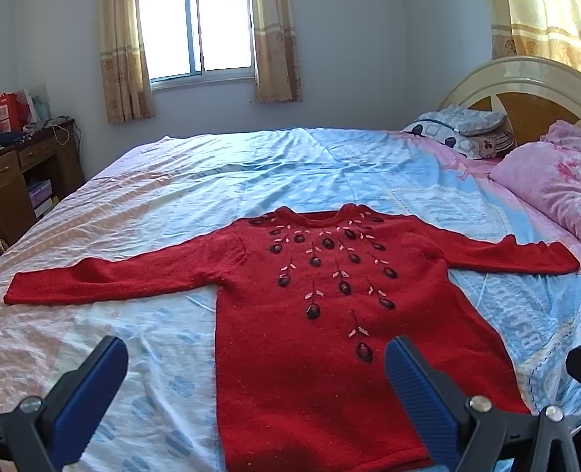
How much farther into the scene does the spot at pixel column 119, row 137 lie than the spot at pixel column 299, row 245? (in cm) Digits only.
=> 157.0
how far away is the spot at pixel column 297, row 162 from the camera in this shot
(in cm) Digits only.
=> 97.3
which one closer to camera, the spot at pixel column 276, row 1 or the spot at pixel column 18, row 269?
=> spot at pixel column 18, row 269
